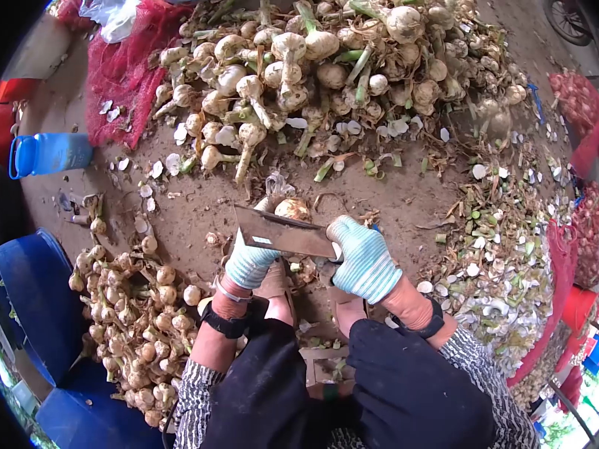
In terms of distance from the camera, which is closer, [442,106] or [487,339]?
[442,106]

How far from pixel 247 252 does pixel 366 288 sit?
149 millimetres

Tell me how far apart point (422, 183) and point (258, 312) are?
429mm

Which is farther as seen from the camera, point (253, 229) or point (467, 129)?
point (467, 129)

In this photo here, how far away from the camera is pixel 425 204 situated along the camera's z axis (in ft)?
1.527

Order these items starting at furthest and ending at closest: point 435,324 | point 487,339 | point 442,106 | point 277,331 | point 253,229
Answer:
point 487,339
point 442,106
point 277,331
point 435,324
point 253,229

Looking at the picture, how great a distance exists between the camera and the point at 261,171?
452 millimetres

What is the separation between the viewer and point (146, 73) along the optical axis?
0.374m

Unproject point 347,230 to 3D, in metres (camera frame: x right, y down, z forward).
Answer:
(0.057, 0.007, 0.273)

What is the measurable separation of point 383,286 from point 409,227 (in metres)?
0.277

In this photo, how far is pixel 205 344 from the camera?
0.266m

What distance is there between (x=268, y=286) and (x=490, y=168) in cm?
58.2

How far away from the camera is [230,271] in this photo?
0.918 ft

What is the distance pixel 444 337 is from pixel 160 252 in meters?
0.601

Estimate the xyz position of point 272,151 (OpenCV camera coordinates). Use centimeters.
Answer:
(-5.6, -14.6, 44.5)

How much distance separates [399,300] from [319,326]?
1.077 ft

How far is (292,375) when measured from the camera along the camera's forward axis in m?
0.221

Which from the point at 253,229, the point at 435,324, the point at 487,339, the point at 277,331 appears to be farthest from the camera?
the point at 487,339

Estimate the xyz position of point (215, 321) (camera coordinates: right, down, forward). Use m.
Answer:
(-0.114, 0.128, 0.274)

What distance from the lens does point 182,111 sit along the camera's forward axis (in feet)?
1.376

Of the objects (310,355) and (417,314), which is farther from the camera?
(310,355)

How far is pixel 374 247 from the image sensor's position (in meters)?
0.258

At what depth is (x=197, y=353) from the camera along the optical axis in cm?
26.5
